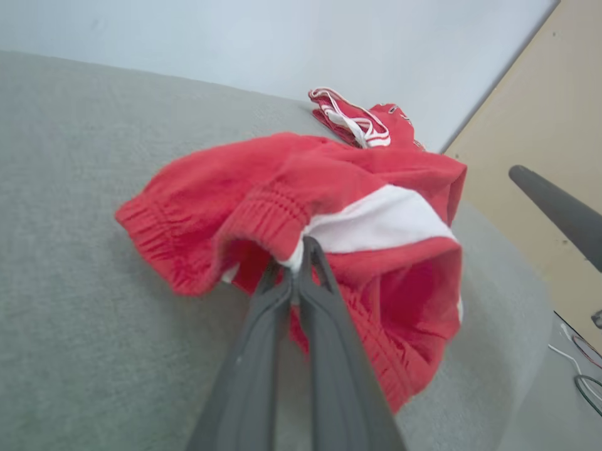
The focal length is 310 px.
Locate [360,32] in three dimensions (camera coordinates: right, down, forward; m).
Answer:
(0.132, -0.429, 0.683)

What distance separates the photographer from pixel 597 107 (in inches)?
35.85

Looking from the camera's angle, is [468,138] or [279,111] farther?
[468,138]

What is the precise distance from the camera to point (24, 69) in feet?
0.757

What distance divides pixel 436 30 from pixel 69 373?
982 mm

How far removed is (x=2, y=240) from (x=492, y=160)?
1323 millimetres

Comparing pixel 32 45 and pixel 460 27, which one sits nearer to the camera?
pixel 32 45

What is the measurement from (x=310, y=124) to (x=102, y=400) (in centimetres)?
38.3

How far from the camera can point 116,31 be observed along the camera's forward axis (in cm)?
44.2

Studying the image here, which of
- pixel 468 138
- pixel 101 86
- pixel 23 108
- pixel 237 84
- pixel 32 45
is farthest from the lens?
pixel 468 138

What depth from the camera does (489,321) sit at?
280mm

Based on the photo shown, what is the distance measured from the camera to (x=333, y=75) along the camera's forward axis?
0.722 m

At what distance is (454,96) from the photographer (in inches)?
40.59

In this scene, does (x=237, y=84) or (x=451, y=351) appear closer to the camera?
(x=451, y=351)

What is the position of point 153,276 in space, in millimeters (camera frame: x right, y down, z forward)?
(-76, 26, 152)

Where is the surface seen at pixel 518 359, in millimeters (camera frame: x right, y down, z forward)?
(194, 120, 263)

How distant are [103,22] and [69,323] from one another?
49.2 centimetres

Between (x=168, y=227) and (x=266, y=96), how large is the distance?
1.123ft

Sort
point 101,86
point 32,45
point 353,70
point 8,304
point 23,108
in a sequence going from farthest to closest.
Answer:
point 353,70 > point 32,45 > point 101,86 > point 23,108 > point 8,304

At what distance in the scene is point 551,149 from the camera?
1002 mm

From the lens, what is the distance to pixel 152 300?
0.144m

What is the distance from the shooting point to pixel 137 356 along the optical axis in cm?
12.5

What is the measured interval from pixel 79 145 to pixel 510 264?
0.483m
